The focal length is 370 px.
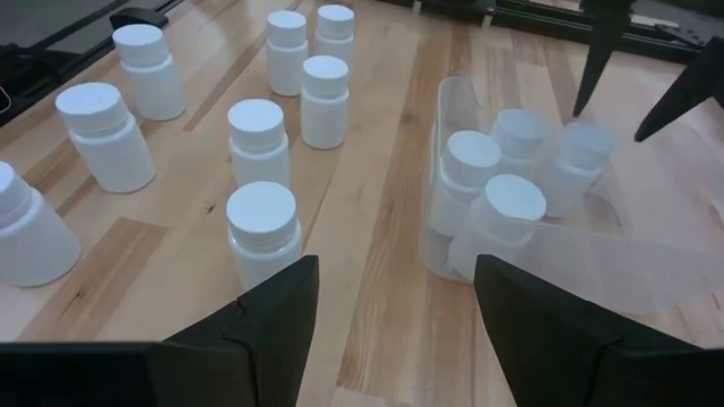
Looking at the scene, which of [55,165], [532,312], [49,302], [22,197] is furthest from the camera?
[55,165]

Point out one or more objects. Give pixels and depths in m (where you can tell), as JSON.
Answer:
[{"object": "loose bottles", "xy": [260, 226], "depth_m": 0.182}, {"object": "basket", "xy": [446, 113]}]

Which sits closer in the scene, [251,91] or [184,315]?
[184,315]

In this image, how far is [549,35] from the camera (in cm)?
55.7

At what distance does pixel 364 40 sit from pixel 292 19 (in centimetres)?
16.5

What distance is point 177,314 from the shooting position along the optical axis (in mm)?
219

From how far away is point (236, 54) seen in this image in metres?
0.417

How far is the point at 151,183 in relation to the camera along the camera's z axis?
0.925ft

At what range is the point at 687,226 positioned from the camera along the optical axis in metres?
0.321

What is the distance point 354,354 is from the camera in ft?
0.710

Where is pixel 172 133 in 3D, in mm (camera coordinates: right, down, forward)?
(-165, -64, 321)

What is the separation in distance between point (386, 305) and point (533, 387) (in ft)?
0.544

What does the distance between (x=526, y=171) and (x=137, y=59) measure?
0.309 m

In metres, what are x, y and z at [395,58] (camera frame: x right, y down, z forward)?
(0.042, -0.185, 0.457)

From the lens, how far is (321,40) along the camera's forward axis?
1.188 feet

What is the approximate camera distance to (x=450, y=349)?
0.739 feet

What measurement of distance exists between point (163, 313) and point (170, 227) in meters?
0.065

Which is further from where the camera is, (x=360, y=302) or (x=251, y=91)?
(x=251, y=91)
